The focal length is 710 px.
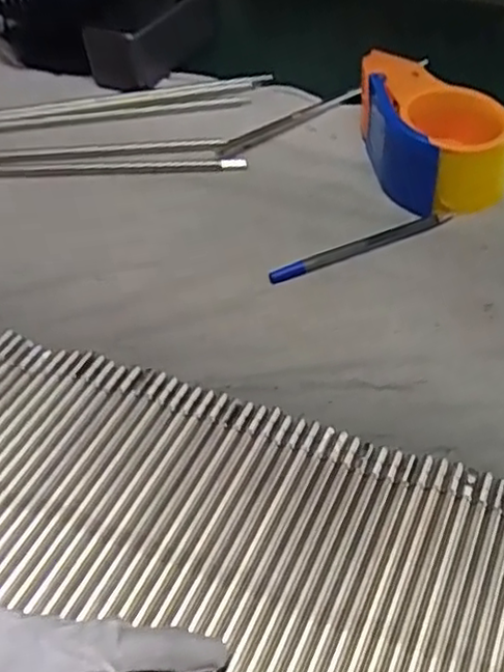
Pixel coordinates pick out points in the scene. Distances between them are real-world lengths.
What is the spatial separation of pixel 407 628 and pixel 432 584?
24mm

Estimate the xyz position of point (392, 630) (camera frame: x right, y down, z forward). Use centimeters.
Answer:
(6.2, 12.9, 29.6)

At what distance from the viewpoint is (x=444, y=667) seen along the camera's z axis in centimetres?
28.0

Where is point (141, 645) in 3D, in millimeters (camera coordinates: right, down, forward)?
(-43, 125, 286)

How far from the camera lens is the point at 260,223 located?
0.528 m

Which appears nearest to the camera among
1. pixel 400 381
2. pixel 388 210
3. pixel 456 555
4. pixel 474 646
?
pixel 474 646

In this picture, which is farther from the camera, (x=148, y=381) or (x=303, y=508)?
(x=148, y=381)

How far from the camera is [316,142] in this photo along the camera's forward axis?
612mm

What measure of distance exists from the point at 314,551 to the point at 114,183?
373mm

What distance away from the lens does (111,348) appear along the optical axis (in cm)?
44.9

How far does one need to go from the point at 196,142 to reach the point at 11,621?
1.413 feet

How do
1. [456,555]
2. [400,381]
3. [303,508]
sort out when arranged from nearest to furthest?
[456,555], [303,508], [400,381]

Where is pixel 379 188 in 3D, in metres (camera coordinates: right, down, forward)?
(0.100, -0.111, 0.550)

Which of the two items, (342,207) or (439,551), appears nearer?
(439,551)

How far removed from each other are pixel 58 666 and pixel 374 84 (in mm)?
462

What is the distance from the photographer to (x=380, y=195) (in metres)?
0.542

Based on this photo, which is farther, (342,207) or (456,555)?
(342,207)

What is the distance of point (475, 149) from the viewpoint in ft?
1.614

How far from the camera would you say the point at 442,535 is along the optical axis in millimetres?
323

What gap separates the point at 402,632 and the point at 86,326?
10.71 inches

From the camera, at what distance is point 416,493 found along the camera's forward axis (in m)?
0.342

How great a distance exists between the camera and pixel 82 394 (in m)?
0.420

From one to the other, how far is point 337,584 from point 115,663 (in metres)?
0.099
